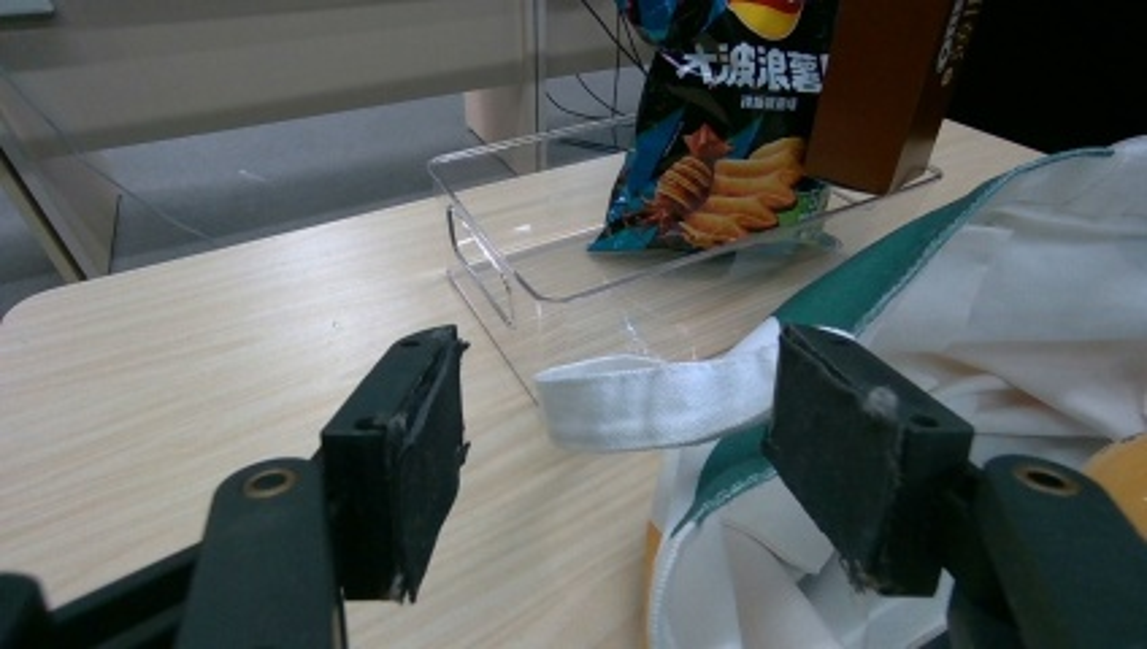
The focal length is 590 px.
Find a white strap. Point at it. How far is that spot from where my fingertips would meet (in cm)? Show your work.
Where the fingertips would meet: at (622, 364), depth ~ 11.4 cm
White strap: at (650, 401), depth ~ 16.7 cm
Ahead = object depth - fingertip depth = 16.7 - 11.4 = 5.3 cm
Right of the fingertips ~ 1.3 cm
Down from the fingertips ~ 1.4 cm
Total distance = sqrt(ahead**2 + right**2 + down**2) = sqrt(5.3**2 + 1.3**2 + 1.4**2) = 5.6 cm
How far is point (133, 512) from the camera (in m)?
0.248
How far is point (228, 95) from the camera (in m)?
1.306
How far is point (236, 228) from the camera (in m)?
1.648
